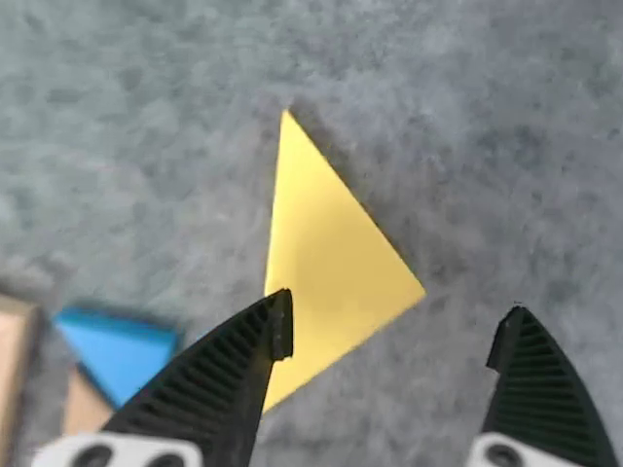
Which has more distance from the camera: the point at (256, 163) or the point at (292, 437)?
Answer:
the point at (292, 437)
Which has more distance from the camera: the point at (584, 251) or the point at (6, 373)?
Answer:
the point at (584, 251)
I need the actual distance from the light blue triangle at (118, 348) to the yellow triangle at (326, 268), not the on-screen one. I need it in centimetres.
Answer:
6.7 centimetres
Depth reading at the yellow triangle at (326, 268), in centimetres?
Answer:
13.6 centimetres
